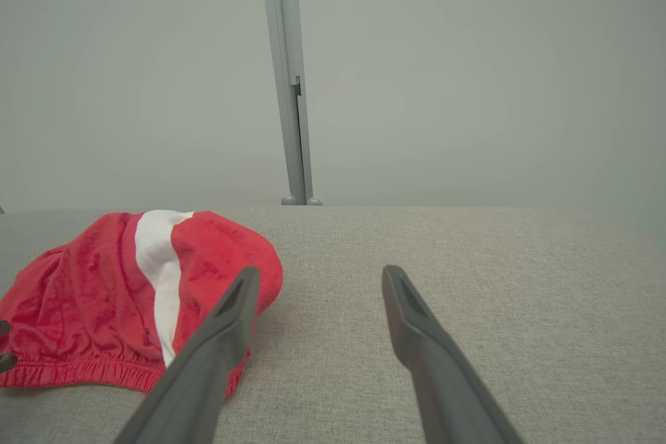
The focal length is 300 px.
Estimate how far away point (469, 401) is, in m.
0.060
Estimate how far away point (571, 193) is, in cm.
63.4
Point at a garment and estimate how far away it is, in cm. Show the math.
Position in the image: (106, 304)
Edges: (131, 388), (135, 214)
Size in the image = √((135 − 131)² + (388 − 214)²) = 174 px
True size ≈ 12.9 cm
Depth = focal length × true size / size in the image = 300 × 12.9 / 174 = 22.2 cm
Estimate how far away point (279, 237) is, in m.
0.361
